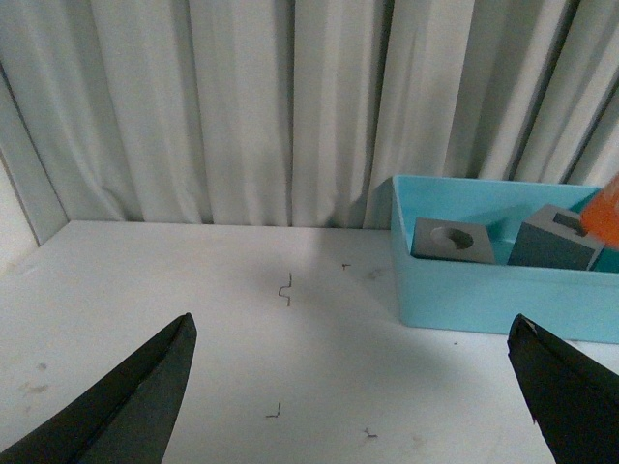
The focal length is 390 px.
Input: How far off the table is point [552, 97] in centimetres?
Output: 22.5
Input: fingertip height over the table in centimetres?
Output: 27.0
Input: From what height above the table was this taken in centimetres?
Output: 34.2
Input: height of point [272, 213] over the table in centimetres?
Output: 2.5
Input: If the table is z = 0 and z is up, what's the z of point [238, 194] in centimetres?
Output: 6.4
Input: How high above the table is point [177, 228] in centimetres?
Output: 0.0
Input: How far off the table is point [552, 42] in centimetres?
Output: 29.3
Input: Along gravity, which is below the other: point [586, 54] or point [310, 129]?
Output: point [310, 129]
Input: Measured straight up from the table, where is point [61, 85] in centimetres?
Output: 23.4
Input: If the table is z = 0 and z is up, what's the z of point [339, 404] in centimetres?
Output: 0.0
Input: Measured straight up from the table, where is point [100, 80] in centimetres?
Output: 23.8
